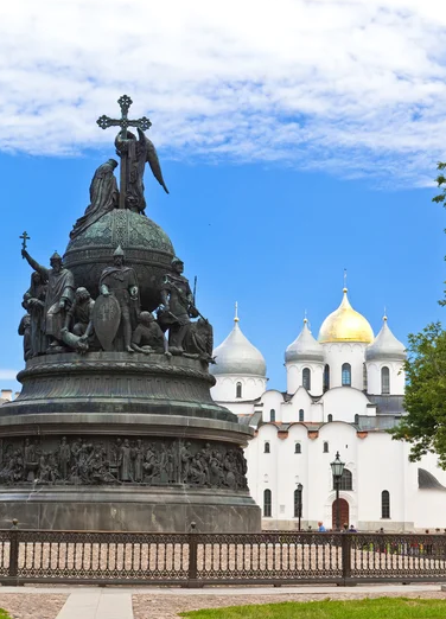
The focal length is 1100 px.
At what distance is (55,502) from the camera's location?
25.3 m

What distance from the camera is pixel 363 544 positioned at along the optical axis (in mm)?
20414

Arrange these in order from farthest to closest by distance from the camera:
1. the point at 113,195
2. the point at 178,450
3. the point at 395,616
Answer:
the point at 113,195 > the point at 178,450 > the point at 395,616

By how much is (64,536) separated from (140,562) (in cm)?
136

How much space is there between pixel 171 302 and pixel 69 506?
6852mm

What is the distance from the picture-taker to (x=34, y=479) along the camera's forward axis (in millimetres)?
26275

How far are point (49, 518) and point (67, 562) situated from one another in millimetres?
7039

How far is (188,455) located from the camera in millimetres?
26700

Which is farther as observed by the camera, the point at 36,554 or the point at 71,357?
the point at 71,357

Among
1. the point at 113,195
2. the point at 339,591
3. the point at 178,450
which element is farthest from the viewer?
the point at 113,195

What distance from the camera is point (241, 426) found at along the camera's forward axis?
28542 millimetres

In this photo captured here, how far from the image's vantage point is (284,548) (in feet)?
71.8

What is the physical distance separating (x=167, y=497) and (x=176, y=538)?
23.1ft

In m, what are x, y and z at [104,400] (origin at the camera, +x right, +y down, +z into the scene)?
(-2.86, 2.20, 26.64)

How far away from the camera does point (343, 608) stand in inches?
571

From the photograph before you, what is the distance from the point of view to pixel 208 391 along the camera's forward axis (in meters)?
29.8

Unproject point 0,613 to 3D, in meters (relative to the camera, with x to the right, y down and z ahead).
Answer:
(-2.71, 3.70, 13.36)

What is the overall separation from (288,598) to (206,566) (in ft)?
11.0

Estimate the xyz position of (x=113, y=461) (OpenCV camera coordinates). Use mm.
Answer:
(-2599, 3611, 26020)

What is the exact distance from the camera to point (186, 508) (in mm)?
25537

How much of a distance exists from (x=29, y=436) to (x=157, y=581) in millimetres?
9817

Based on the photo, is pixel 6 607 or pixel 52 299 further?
pixel 52 299
